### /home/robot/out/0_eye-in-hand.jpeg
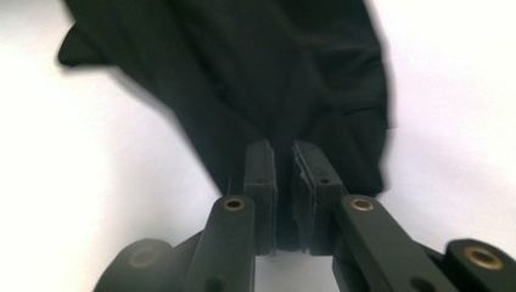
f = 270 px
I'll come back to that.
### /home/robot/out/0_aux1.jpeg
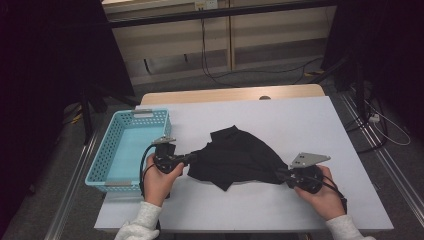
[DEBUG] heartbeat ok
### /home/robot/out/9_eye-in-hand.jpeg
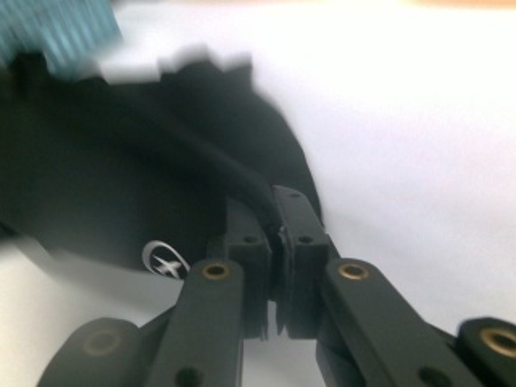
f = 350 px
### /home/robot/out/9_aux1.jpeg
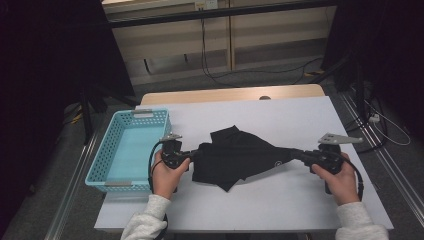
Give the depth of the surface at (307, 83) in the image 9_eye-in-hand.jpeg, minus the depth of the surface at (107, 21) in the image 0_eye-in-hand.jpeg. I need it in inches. 4.7
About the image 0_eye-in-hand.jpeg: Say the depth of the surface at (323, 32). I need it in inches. 7.0
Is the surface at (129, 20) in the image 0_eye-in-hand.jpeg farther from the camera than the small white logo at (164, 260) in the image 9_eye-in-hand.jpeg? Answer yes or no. Yes.
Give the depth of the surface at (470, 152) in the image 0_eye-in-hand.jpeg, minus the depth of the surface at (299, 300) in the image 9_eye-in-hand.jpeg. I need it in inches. 2.5
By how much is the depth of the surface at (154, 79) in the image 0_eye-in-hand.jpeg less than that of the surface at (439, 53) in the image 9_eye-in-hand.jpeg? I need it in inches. 4.6
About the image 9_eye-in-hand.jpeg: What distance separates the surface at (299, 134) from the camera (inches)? 9.7
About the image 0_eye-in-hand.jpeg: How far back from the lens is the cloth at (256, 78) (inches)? 5.6
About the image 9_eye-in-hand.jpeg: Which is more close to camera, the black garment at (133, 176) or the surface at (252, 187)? surface at (252, 187)
